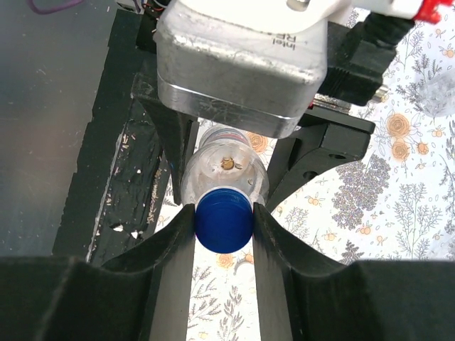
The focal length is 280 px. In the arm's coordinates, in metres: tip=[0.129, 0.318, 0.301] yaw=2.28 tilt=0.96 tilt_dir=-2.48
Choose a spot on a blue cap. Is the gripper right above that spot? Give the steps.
Blue cap: pixel (223, 229)
Going straight down, the gripper lands at: (225, 209)
Error right in the picture ≈ -0.001 m
Error up in the picture ≈ -0.009 m
Picture right, in the arm's axes = (cos(yaw), sin(yaw)) = (cos(2.28), sin(2.28)) = (-0.651, 0.759)
Picture up, in the arm's axes = (-sin(yaw), cos(yaw)) = (-0.759, -0.651)
Move = error right * picture right + error up * picture up = -0.001 * (-0.651, 0.759) + (-0.009) * (-0.759, -0.651) = (0.007, 0.005) m
Goal = tip + move = (0.129, 0.318) + (0.007, 0.005) = (0.136, 0.323) m
Length of the move = sqrt(0.007^2 + 0.005^2) = 0.009 m
Lined up (within 0.02 m)? 0.009 < 0.02, so yes
